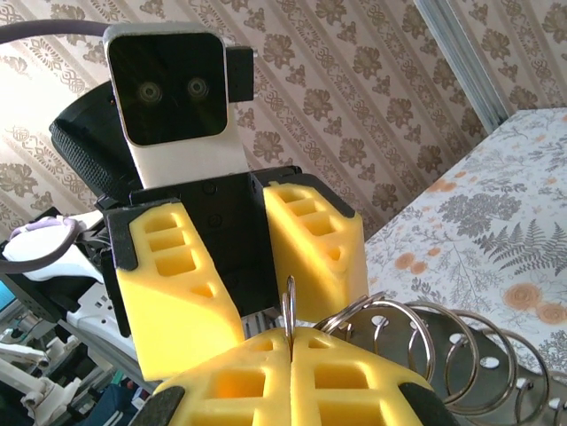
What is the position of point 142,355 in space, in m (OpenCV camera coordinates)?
(-0.039, 0.039, 0.094)

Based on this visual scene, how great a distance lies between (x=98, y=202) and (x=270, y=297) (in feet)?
0.495

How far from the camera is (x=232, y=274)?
16.3cm

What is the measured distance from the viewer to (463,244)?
0.559 metres

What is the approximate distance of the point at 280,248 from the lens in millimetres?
134

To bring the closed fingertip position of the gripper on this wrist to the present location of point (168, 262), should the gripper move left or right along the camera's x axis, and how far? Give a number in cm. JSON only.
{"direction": "left", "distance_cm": 3.6}

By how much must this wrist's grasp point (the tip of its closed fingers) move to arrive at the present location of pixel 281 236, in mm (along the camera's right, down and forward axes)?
(-3, -27, 37)

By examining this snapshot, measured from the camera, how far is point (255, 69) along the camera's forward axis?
71.2 cm

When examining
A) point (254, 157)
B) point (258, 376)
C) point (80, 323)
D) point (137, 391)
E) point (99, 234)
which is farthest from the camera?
point (137, 391)

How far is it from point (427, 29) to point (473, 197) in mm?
398

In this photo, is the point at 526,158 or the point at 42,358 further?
the point at 42,358

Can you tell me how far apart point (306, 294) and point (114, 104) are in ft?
0.517

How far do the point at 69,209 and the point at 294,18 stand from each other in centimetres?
60.7

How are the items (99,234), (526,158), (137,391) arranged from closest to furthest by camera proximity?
(99,234)
(526,158)
(137,391)

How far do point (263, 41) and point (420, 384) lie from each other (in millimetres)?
748

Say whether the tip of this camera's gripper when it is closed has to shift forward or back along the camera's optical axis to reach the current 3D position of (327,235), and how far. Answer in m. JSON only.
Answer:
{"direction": "forward", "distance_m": 0.020}

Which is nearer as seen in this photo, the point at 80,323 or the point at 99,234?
the point at 99,234

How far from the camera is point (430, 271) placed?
565 millimetres

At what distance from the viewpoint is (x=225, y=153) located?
15.6cm

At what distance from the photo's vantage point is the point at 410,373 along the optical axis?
66 mm

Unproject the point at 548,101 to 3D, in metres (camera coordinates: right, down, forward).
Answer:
(0.529, -0.223, 0.688)

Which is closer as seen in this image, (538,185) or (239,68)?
(239,68)

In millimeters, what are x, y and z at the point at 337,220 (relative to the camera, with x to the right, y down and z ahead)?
(18, 3, 120)

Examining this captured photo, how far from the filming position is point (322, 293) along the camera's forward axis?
0.109m

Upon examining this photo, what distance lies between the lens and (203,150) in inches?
5.93

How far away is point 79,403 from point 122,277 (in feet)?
4.427

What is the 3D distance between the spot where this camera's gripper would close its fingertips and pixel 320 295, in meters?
0.022
